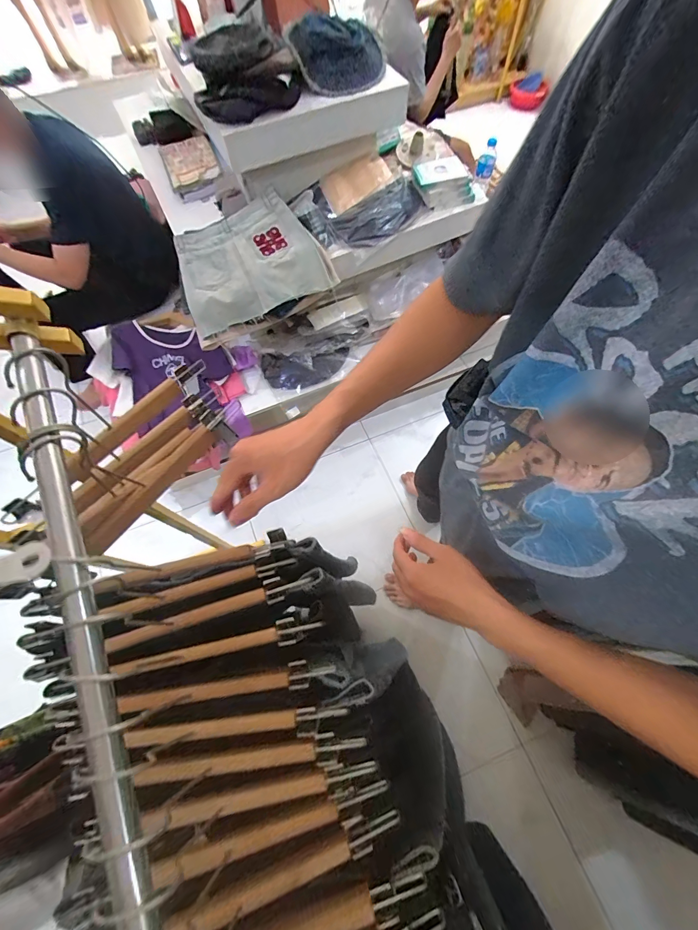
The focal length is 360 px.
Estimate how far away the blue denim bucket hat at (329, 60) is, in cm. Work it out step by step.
Edges: (292, 52), (383, 52)
True span ~ 23.4 cm
Span in pixels = 383 - 292 = 91 px
Distance = focal length * true span / span in pixels = 360 * 23.4 / 91 = 92.6 cm
